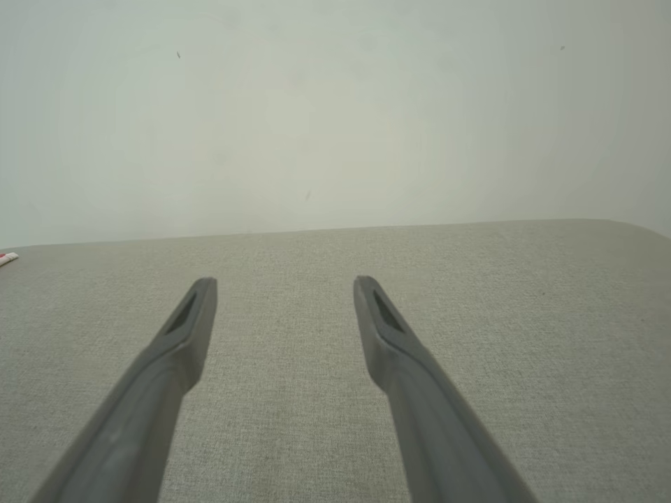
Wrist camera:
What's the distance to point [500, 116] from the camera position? Looks like 53.3 cm.
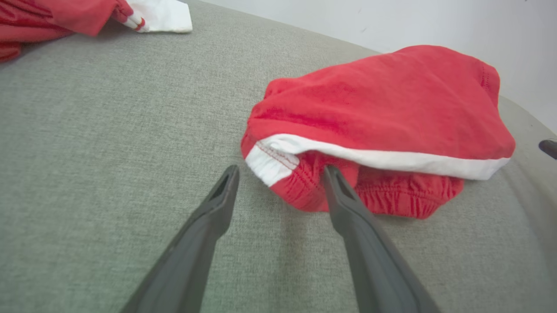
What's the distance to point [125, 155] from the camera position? Looks like 11.4 cm.
